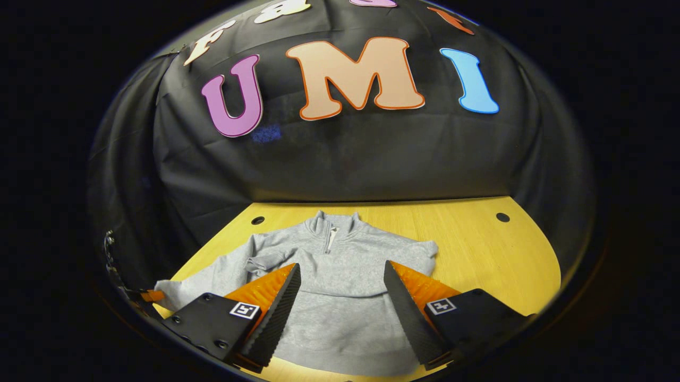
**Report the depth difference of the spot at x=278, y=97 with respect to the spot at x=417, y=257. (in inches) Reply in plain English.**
How much farther the spot at x=278, y=97 is than the spot at x=417, y=257 from the camera: 5.0 in.

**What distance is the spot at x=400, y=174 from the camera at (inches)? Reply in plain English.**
The camera's distance to the spot at x=400, y=174 comes out to 20.5 in.

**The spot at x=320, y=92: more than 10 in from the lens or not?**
yes

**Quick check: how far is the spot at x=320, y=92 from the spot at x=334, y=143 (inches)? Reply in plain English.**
The distance separating the spot at x=320, y=92 and the spot at x=334, y=143 is roughly 7.6 in.

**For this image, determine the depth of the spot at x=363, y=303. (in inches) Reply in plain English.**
Judging by eye, the spot at x=363, y=303 is 9.9 in from the camera.

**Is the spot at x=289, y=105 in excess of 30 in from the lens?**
no

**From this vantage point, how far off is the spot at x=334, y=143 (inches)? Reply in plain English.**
The spot at x=334, y=143 appears at a camera distance of 20.0 in.

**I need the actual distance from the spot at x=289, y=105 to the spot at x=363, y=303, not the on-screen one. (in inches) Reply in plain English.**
As the crow flies, the spot at x=289, y=105 to the spot at x=363, y=303 is 24.0 in.

